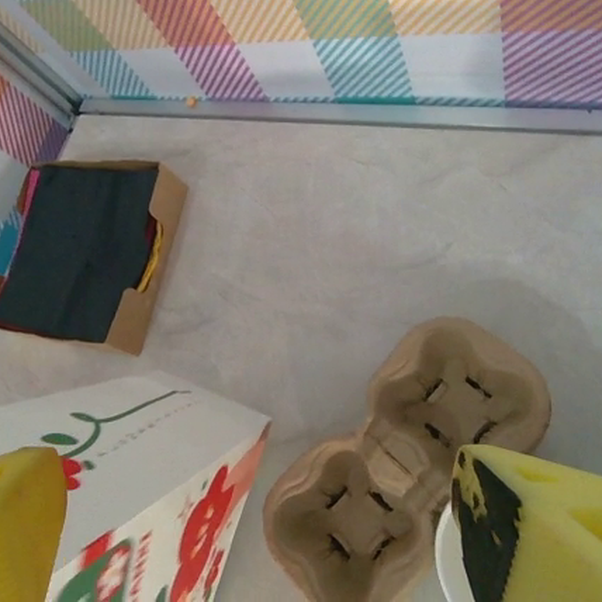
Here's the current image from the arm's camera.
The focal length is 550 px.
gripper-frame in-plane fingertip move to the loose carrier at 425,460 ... 11.4 cm right / 20.2 cm down
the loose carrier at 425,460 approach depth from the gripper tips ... 20.1 cm
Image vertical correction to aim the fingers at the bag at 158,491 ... down
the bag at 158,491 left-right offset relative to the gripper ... 4.7 cm left
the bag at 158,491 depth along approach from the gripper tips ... 12.8 cm
